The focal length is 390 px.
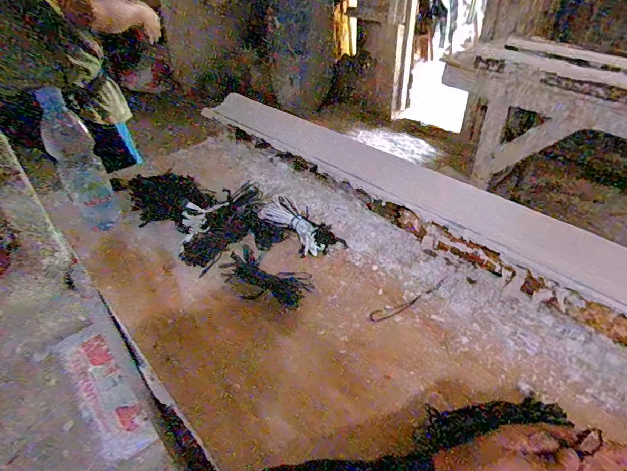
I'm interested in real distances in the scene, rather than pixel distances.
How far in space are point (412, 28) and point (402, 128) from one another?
60.1 cm

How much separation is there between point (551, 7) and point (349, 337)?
79.75 inches

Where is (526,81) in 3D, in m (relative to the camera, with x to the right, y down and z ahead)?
(0.683, -0.495, 1.259)

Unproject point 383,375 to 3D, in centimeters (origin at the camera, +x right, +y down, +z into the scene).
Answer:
(8.5, 16.9, 47.4)

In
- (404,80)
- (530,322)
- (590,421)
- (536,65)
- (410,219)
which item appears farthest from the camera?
(404,80)

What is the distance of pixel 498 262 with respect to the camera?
1.883 ft

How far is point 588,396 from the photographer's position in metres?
0.448

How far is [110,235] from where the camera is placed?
659 millimetres

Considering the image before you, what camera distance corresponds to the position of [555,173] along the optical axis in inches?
53.74

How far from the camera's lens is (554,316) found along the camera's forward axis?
533 millimetres

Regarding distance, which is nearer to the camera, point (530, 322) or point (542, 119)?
point (530, 322)

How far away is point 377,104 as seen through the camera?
272.1 cm

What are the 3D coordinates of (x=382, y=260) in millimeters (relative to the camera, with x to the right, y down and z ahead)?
(111, 40, 629)

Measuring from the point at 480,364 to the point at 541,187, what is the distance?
1.176 meters

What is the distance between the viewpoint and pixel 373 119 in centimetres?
275.0

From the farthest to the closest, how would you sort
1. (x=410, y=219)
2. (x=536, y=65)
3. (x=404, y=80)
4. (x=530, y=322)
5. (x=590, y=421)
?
(x=404, y=80)
(x=536, y=65)
(x=410, y=219)
(x=530, y=322)
(x=590, y=421)

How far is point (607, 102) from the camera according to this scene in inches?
45.25

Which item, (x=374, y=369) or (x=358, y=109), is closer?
(x=374, y=369)

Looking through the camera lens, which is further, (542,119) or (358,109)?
(358,109)

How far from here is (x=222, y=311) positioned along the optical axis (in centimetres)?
55.8

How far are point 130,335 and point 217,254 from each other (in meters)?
0.178

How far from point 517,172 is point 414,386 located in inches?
47.61

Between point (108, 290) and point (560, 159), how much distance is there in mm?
1396
